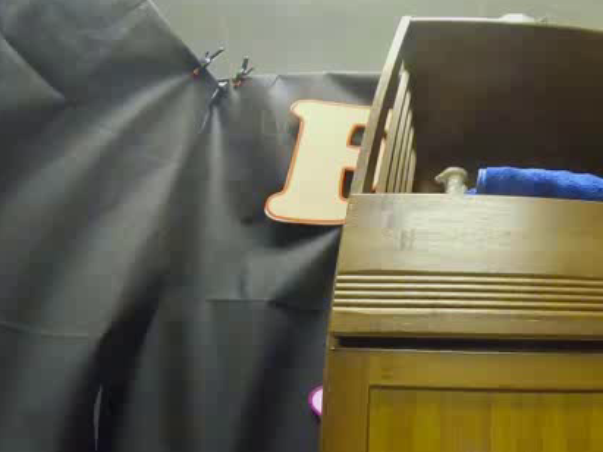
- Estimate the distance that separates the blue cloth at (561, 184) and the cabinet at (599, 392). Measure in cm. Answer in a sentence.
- The Euclidean distance from the blue cloth at (561, 184) to the cabinet at (599, 392) measures 22.9 centimetres.
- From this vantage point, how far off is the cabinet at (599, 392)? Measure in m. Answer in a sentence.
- Looking through the camera, the cabinet at (599, 392) is about 0.265 metres away.
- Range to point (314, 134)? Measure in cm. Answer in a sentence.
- Point (314, 134) appears at a camera distance of 93.8 centimetres.
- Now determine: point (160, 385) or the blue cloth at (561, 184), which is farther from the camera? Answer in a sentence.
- Looking at point (160, 385) and the blue cloth at (561, 184), the one further back is point (160, 385).
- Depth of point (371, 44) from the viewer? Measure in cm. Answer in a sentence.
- Along the camera's viewing axis, point (371, 44) is 177.5 centimetres out.
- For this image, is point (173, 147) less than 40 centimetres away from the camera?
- no
